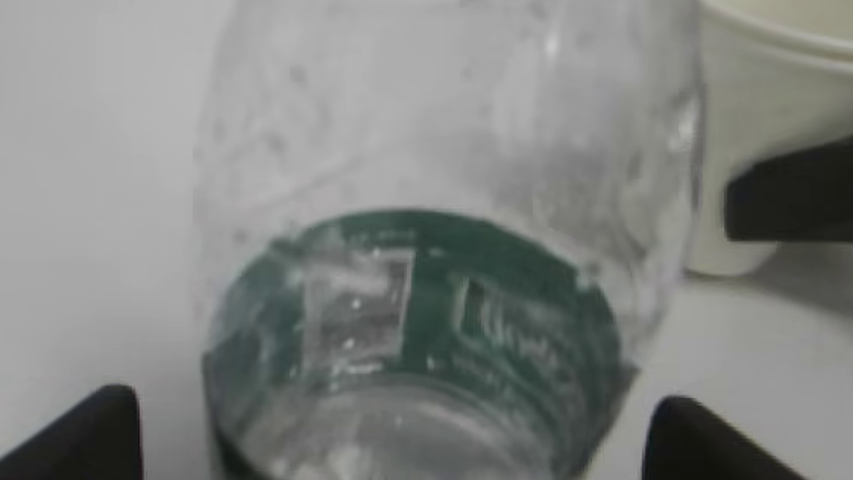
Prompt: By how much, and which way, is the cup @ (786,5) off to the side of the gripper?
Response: 12.6 centimetres right

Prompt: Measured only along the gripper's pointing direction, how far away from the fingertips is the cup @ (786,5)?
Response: 15.4 centimetres

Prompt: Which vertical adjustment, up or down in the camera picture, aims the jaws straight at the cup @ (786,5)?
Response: Up

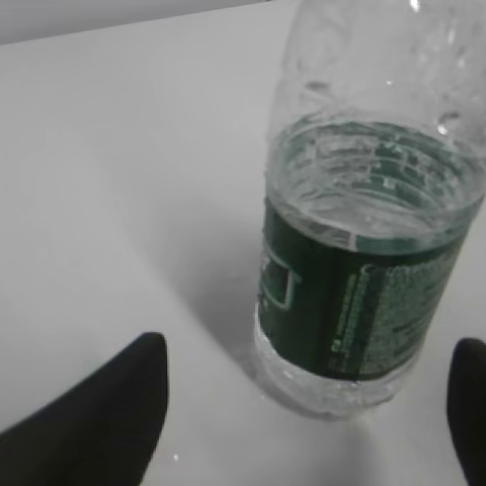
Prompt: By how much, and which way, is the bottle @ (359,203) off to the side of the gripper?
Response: 1.1 centimetres right

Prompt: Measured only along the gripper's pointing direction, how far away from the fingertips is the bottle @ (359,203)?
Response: 1.2 centimetres

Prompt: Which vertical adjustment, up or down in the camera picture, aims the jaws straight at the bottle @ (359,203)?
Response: Up

